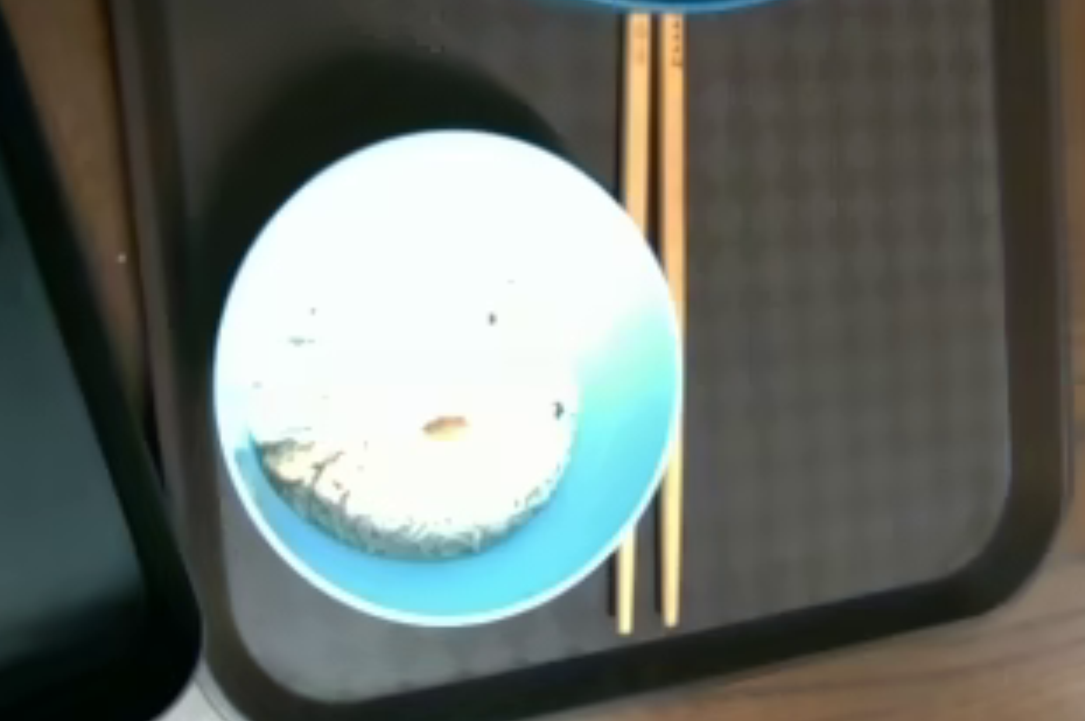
<question>If you stood in front of the camera looking at it, would the brown tray at column 323, row 36 be on your right?</question>
<answer>Yes</answer>
<question>Would a small pan to the left move the brown tray at column 323, row 36 closer to the edge of the picture?</question>
<answer>No</answer>
